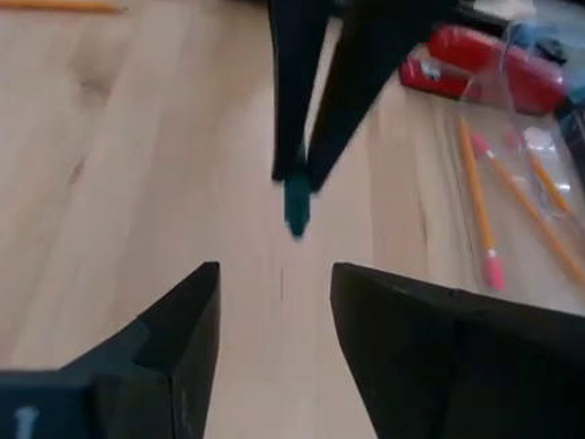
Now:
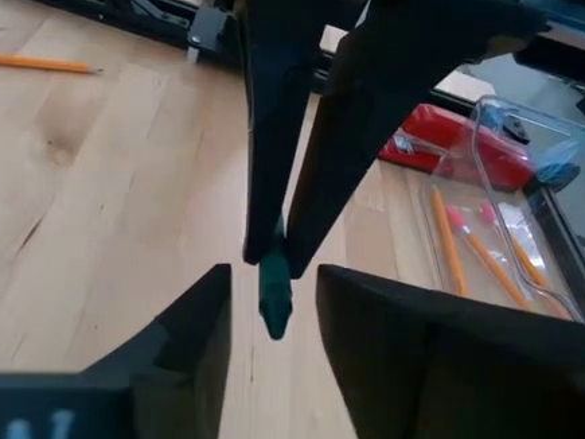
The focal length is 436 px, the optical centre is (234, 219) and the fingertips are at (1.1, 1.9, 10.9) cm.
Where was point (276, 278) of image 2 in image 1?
[298, 192]
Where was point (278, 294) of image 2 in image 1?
[299, 206]
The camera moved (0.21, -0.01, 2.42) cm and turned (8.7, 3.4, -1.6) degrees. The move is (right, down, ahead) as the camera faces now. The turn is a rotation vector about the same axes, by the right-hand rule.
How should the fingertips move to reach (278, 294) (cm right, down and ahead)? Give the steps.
Same point in image 1: (299, 206)
Lens distortion: small, but there's too little parallax to triangulate reliably
Estimated depth ≈ 10.8 cm
Right of the camera = (x - centre x) × depth / focal length = (278 - 234) × 10.8 / 436 = 1.1 cm
Down from the camera = (y - centre y) × depth / focal length = (294 - 219) × 10.8 / 436 = 1.9 cm
From the fingertips = (right, down, depth) - fingertips = (1.1, 1.9, 10.8) - (1.1, 1.9, 10.9) = (0.0, 0.0, -0.1) cm
Is that point where the fingertips would close? yes
